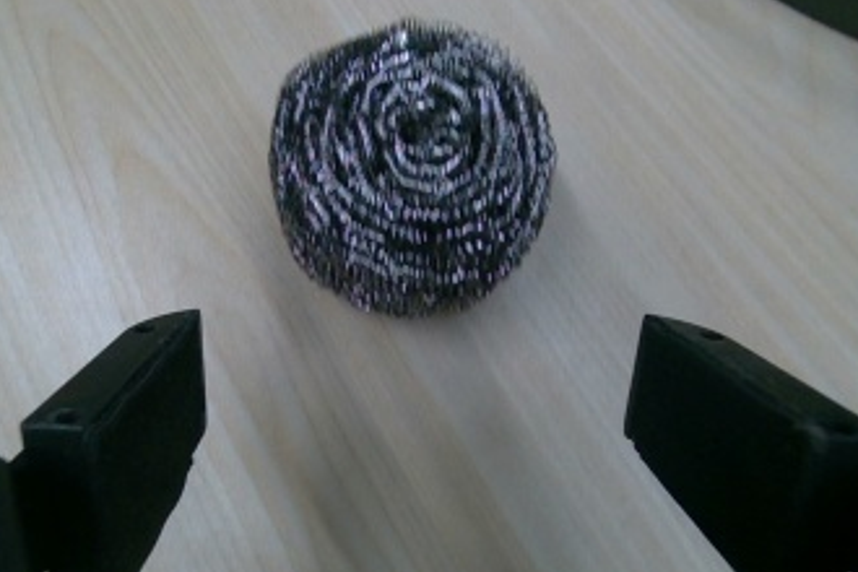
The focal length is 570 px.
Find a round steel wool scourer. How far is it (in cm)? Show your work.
Location: (412, 149)
Edge pixels: (379, 30), (449, 310)
Size in the image = sqrt((449 - 379)^2 + (310 - 30)^2) = 289 px
Physical size: about 5.9 cm
Distance from the camera = focal length * physical size / size in the image = 570 * 5.9 / 289 = 11.6 cm
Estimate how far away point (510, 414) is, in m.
0.136
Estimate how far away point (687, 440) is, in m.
0.080
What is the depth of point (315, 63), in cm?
11.7
